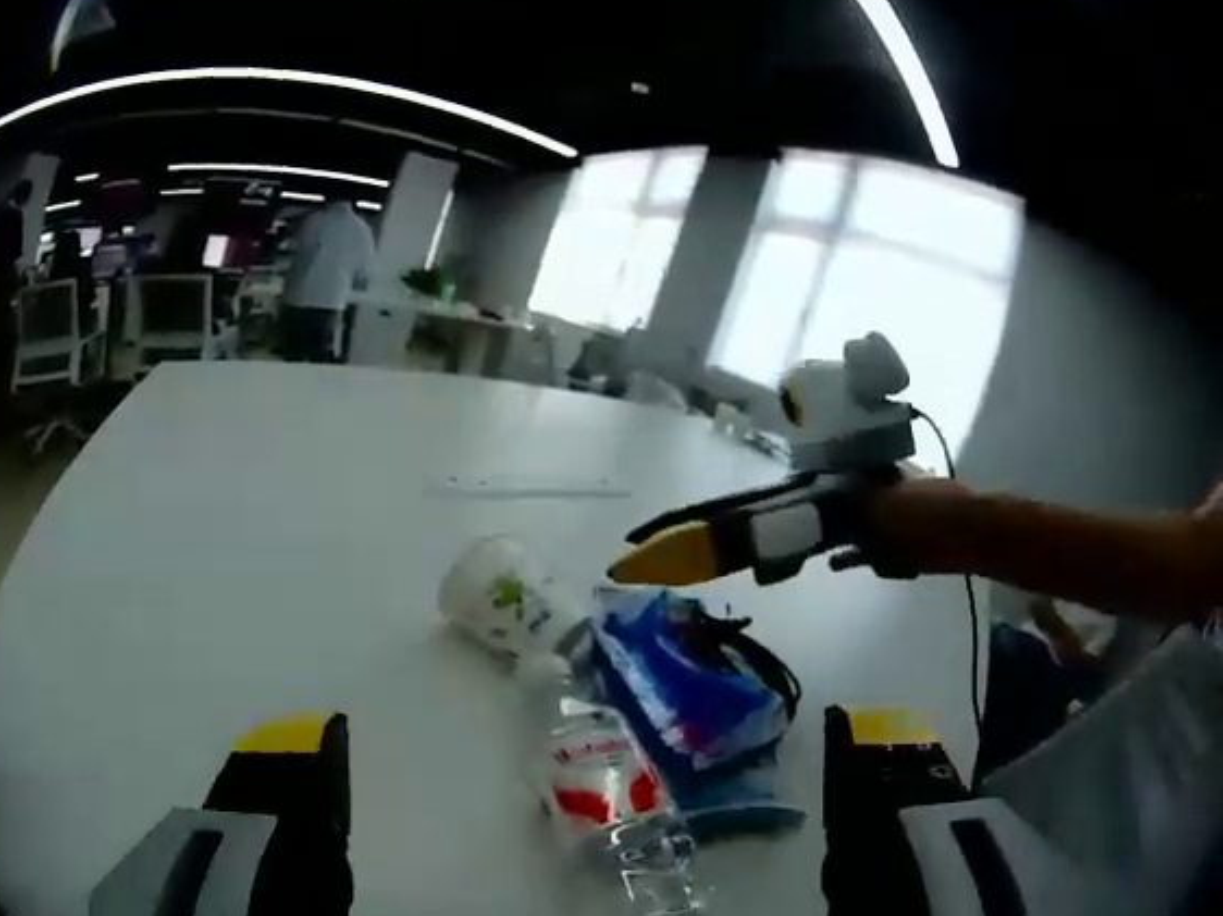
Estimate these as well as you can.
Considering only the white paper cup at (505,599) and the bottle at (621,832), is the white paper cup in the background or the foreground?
The background
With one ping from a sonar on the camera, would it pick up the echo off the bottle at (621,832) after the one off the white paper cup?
No
